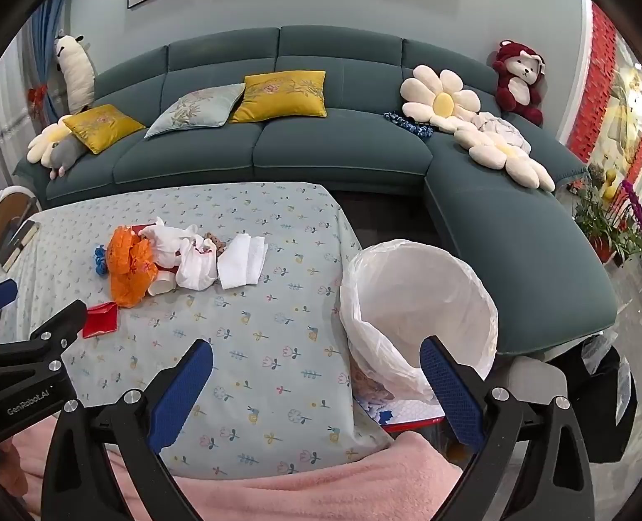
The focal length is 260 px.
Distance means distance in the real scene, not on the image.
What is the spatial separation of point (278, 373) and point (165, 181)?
969 millimetres

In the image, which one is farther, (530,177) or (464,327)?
(530,177)

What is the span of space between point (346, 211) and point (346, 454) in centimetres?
108.8

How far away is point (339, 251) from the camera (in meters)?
0.45

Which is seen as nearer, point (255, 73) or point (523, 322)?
point (523, 322)

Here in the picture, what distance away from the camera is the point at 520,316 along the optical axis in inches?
17.60

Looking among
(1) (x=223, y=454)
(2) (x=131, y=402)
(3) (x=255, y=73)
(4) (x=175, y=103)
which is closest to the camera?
(2) (x=131, y=402)

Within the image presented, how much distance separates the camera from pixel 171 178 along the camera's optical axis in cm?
89.4

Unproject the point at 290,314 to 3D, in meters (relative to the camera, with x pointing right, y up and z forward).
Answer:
(-0.043, -0.075, 0.353)

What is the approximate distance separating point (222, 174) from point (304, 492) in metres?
1.00

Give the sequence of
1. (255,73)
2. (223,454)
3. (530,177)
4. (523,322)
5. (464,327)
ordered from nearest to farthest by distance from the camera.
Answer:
(223,454), (464,327), (523,322), (530,177), (255,73)

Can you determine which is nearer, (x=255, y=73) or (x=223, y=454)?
(x=223, y=454)

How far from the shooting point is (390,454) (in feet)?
0.64

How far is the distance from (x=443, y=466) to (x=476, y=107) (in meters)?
1.65

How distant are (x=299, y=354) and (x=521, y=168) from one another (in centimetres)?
98.4

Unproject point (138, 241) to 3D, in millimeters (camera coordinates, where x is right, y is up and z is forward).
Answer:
(-292, 34, 338)

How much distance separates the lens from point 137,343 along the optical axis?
0.30 m

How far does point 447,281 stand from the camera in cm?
43.1

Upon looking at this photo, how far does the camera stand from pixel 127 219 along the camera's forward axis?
1.594ft

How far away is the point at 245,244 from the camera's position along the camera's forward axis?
0.41 meters

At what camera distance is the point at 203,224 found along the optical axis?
1.555 feet

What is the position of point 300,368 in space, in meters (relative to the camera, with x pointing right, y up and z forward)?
(-0.025, -0.135, 0.301)

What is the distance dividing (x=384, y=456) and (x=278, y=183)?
561mm
